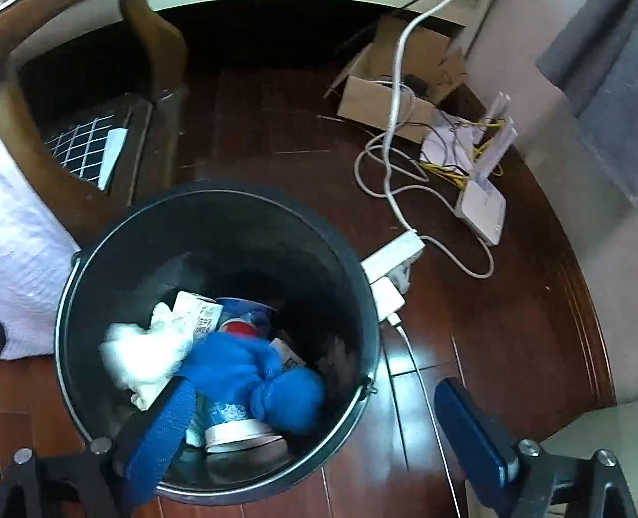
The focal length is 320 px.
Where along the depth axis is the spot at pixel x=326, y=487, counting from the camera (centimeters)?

34.5

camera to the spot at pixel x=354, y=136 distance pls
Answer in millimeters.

659

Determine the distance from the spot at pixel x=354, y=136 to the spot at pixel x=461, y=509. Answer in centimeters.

74.1

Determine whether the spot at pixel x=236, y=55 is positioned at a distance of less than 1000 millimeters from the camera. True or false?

true

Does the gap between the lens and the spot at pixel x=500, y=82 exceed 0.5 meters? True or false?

true

